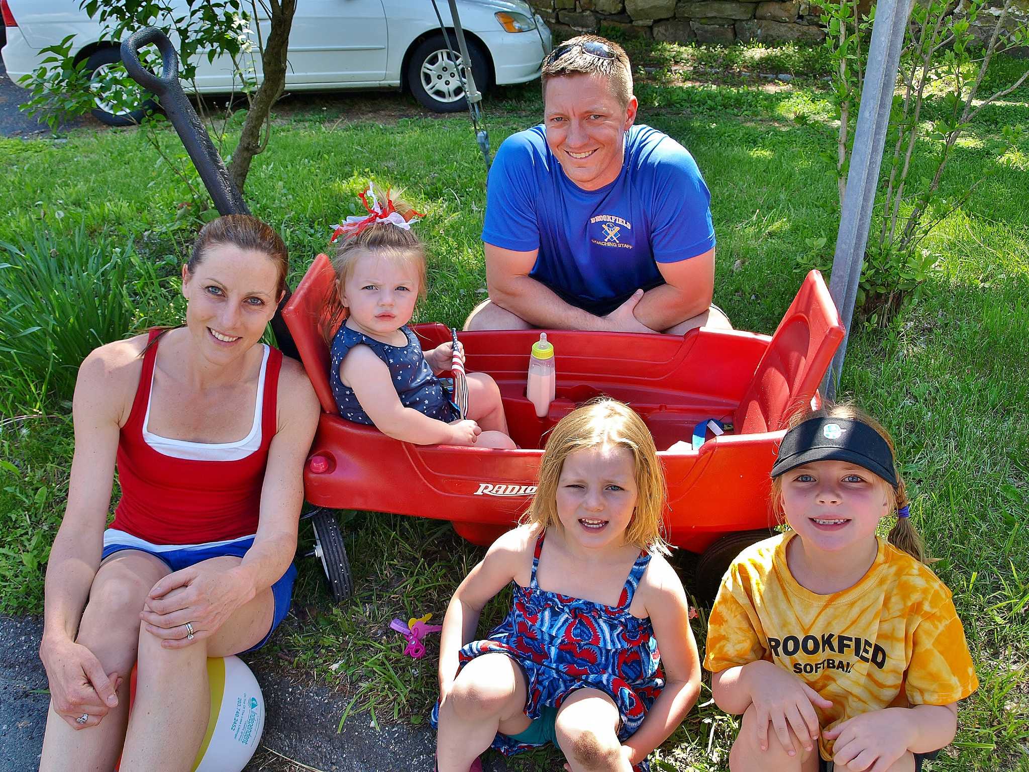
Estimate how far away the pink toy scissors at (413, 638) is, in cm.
230.1
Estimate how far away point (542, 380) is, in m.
2.59
